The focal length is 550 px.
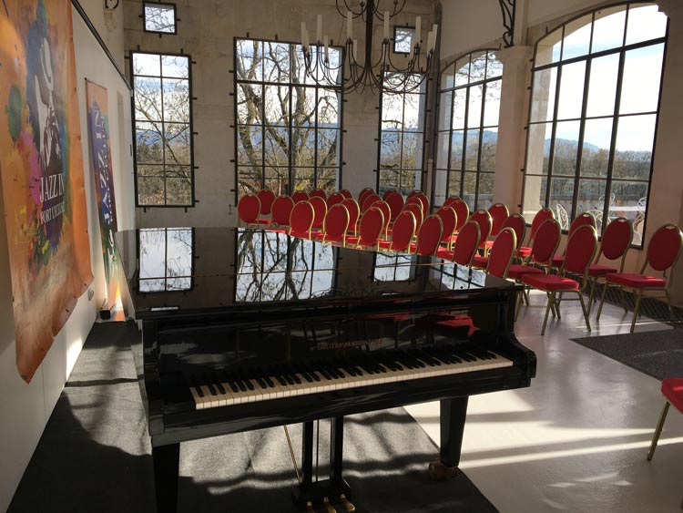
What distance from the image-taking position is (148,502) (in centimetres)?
245

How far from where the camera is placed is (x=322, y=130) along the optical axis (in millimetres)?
11555

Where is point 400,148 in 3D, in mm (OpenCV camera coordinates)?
(1315, -2426, 12266)

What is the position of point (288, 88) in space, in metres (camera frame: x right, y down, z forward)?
(-1.08, -3.41, 11.14)

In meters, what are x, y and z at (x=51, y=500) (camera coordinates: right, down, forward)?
(-1.30, 1.09, 2.45)

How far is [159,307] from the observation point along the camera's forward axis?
1905mm

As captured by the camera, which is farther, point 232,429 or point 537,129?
point 537,129

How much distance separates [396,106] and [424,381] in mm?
10632

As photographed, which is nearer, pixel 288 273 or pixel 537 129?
pixel 288 273

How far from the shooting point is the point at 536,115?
9047 mm

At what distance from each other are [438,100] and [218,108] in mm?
4728

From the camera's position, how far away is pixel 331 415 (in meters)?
2.00

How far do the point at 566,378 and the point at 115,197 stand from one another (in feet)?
17.7

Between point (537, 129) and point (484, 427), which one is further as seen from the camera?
point (537, 129)

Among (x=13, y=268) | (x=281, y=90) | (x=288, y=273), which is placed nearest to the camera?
(x=13, y=268)

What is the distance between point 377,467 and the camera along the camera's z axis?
2775 mm

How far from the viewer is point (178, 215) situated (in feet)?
36.1

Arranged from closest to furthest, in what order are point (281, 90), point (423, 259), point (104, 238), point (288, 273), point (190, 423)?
point (190, 423) → point (288, 273) → point (423, 259) → point (104, 238) → point (281, 90)

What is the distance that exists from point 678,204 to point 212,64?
838 cm

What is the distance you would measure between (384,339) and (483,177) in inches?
355

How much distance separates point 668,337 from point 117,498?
4757 millimetres

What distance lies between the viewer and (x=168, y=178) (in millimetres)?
10898

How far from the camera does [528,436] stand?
3166 millimetres
